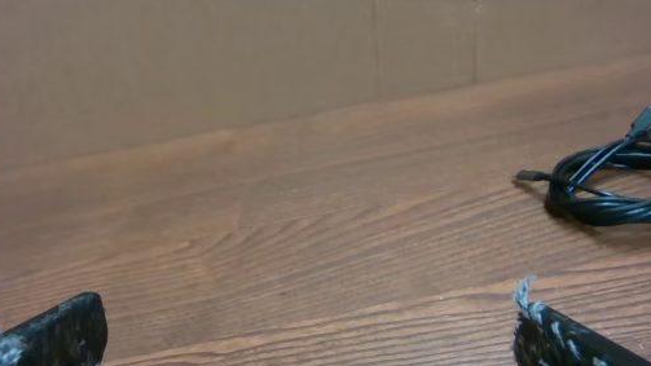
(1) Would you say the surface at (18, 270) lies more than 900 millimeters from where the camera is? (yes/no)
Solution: no
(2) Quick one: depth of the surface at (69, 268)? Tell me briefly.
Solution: Looking through the camera, the surface at (69, 268) is about 391 millimeters away.
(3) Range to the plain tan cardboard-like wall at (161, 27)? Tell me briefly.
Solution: The depth of the plain tan cardboard-like wall at (161, 27) is 516 millimeters.
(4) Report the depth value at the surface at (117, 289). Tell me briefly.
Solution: Along the camera's viewing axis, the surface at (117, 289) is 358 millimeters out.
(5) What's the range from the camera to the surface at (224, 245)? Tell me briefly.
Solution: The estimated depth of the surface at (224, 245) from the camera is 389 millimeters.
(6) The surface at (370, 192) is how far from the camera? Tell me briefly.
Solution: Relative to the camera, the surface at (370, 192) sits at a depth of 427 millimeters.
